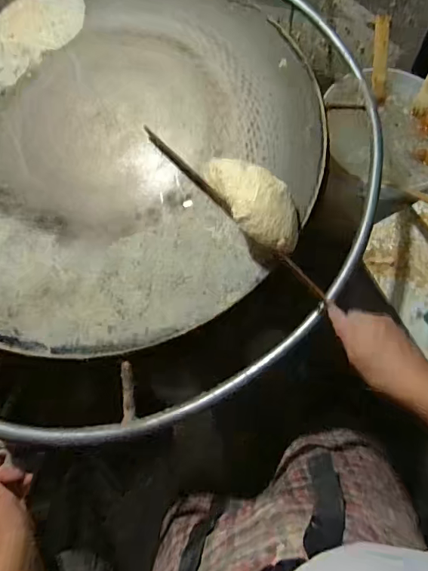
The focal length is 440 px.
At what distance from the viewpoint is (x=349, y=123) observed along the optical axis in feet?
2.669

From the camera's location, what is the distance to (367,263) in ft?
2.427

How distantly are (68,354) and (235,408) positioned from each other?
0.832 meters

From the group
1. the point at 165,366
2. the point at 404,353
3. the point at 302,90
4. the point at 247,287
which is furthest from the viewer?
the point at 165,366

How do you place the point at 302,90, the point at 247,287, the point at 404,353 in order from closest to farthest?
the point at 404,353, the point at 247,287, the point at 302,90

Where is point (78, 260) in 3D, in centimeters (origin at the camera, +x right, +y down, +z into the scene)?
(-17.3, -3.7, 58.9)

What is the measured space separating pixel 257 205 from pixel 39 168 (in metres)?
0.321

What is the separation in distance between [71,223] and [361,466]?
53.8 centimetres

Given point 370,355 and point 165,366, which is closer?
point 370,355

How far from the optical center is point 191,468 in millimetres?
1256

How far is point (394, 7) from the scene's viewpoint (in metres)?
0.826

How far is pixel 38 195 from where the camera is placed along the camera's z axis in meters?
0.612

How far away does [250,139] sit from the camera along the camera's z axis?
611mm

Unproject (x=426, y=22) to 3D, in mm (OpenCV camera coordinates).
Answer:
(458, -568, 822)

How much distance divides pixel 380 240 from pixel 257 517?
0.479 metres

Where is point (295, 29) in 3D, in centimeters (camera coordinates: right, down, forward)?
(19.8, -62.5, 96.4)

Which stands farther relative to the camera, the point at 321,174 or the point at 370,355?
the point at 321,174

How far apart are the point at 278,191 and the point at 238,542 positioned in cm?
36.8

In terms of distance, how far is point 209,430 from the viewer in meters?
1.282

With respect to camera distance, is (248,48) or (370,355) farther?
(248,48)

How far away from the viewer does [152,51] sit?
2.125 ft

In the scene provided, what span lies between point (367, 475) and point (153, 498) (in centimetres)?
74.7

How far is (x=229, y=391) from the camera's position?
0.564m
